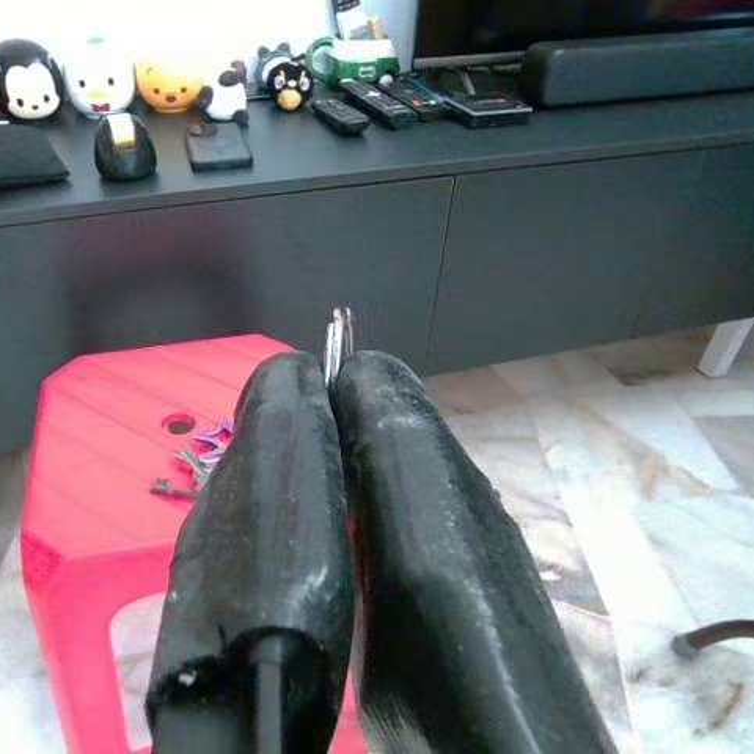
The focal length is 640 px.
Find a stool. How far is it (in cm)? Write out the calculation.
Pixel: (118, 415)
Opposite edges: (53, 690), (174, 344)
Span in pixels = √((174 - 53)² + (690 - 344)²) = 367 px
Real span ≈ 34.4 cm
Depth = focal length × real span / span in pixels = 640 × 34.4 / 367 = 60.0 cm
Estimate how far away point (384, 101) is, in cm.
92.6
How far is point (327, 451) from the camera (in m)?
0.07
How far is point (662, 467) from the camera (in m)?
1.12
